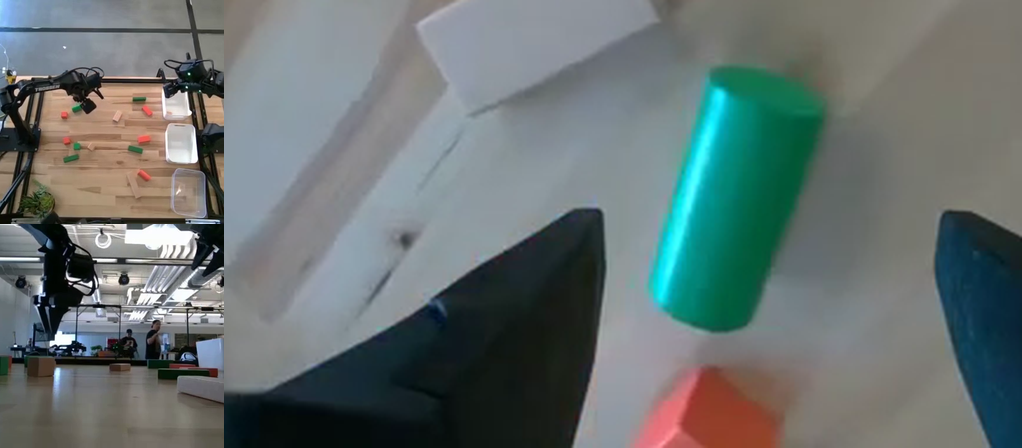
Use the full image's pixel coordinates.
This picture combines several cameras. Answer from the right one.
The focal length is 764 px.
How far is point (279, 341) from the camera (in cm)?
26.5
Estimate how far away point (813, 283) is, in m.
0.21
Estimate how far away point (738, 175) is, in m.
0.18
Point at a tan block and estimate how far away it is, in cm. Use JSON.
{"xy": [549, 19], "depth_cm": 19.2}
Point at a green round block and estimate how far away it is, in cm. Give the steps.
Position in the image: (738, 203)
Edges: (675, 183), (791, 217)
Size in pixels = √((791 - 675)² + (217 - 183)²) = 121 px
Real size ≈ 2.9 cm
Distance from the camera = focal length · real size / size in pixels = 764 · 2.9 / 121 = 18.3 cm
